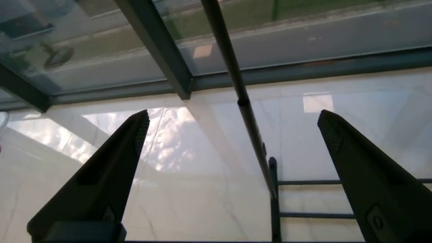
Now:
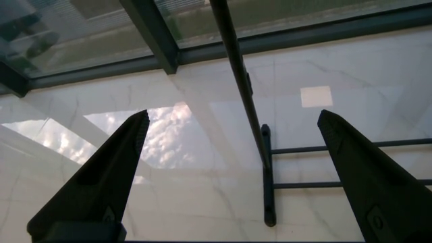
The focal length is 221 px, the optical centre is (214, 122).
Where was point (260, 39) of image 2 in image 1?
[267, 71]
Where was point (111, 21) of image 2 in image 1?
[130, 52]
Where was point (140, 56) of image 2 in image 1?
[155, 80]
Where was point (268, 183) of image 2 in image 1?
[275, 212]
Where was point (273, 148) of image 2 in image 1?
[279, 179]
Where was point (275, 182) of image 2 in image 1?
[280, 211]
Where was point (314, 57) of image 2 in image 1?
[316, 91]
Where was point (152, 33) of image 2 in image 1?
[170, 67]
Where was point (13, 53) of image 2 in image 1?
[36, 75]
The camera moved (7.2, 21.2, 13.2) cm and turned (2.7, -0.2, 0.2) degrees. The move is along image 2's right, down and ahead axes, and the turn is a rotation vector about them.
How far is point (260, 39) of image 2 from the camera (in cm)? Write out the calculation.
Match in image 1: (267, 71)
Lens distortion: small
Corrected for the turn = (267, 71) rotated by (-2.7, 0.2, -0.2) degrees = (267, 82)
Parallax in y = 82 - 39 = 43 px
Pixels from centre = 82 - 122 = -40 px
Depth = (focal length * move down - pixels from centre * move ahead) / parallax = (221 * 21.2 - (-40) * 13.2) / 43 = (4685.2 - (-528)) / 43 = 5213.2 / 43 = 121.2 cm
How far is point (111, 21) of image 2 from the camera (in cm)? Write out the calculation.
Match in image 1: (130, 52)
Lens distortion: small
Corrected for the turn = (130, 52) rotated by (-2.7, 0.2, -0.2) degrees = (132, 64)
Parallax in y = 64 - 21 = 43 px
Pixels from centre = 64 - 122 = -58 px
Depth = (focal length * move down - pixels from centre * move ahead) / parallax = (221 * 21.2 - (-58) * 13.2) / 43 = (4685.2 - (-765.6)) / 43 = 5450.8 / 43 = 126.8 cm
